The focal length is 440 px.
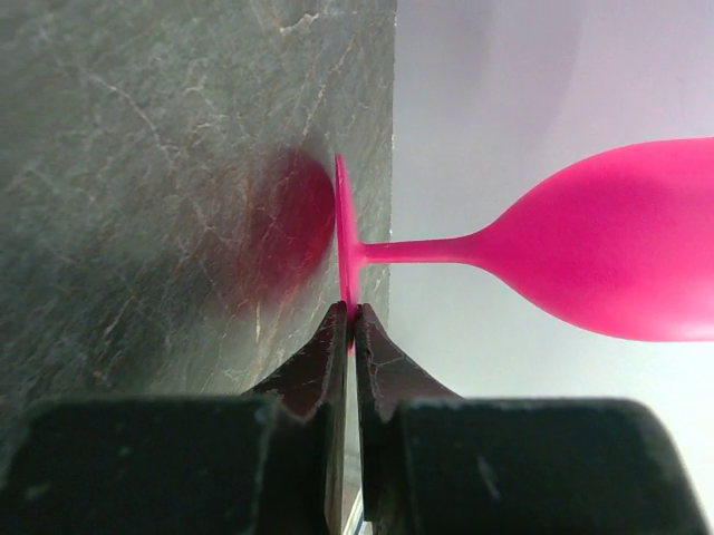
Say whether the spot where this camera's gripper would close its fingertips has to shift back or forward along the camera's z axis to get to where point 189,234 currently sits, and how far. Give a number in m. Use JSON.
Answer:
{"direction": "back", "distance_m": 0.043}

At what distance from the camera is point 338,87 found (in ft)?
0.56

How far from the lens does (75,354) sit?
83 millimetres

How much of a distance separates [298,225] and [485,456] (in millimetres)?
139

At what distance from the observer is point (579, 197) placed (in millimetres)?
149

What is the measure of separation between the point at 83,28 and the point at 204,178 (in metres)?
0.04

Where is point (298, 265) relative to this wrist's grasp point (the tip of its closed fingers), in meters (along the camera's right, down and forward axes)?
(-0.021, -0.018, 0.022)

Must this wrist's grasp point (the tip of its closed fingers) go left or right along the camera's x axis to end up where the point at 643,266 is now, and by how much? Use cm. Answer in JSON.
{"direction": "right", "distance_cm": 9.4}

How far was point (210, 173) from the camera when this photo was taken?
109mm

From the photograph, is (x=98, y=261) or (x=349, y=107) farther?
(x=349, y=107)

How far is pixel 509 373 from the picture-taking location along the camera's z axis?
43.6cm

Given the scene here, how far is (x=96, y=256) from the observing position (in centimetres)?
8.3

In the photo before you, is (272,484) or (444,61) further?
(444,61)

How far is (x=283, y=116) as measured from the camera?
137mm

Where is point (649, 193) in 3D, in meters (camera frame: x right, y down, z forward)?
(0.094, -0.024, 0.139)

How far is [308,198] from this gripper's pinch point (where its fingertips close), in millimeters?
50

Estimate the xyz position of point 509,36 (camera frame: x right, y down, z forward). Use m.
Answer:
(0.085, -0.131, 0.242)

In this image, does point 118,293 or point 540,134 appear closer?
point 118,293

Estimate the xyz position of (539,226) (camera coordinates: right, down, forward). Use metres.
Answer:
(0.065, -0.015, 0.153)

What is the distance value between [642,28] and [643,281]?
0.16m

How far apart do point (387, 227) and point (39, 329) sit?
9.26 inches

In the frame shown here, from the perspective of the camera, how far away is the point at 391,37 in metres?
0.21

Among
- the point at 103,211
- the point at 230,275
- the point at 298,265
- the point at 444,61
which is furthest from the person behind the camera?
the point at 444,61

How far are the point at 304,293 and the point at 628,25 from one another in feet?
0.70

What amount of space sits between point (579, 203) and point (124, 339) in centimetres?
14.3

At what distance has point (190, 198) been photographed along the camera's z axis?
104 mm

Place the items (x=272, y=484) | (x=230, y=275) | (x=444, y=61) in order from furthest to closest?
1. (x=444, y=61)
2. (x=230, y=275)
3. (x=272, y=484)
